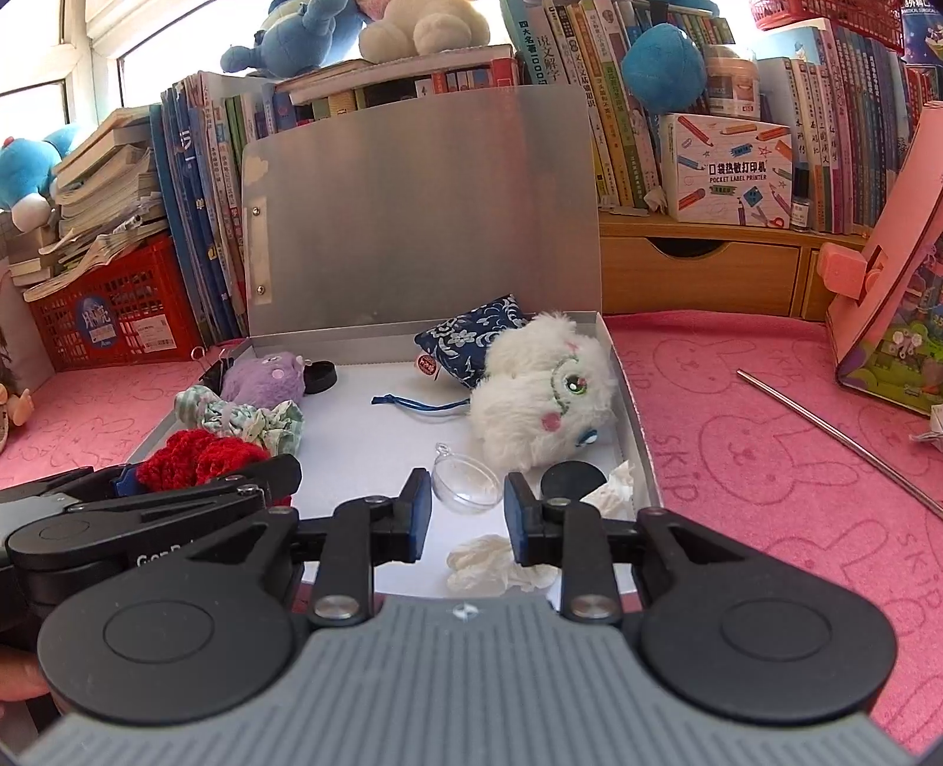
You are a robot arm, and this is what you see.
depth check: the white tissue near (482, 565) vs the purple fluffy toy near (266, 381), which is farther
The purple fluffy toy
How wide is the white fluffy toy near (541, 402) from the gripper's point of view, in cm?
About 8.0 centimeters
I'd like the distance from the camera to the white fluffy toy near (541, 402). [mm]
About 216 millimeters
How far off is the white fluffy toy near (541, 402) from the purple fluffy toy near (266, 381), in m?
About 0.183 meters
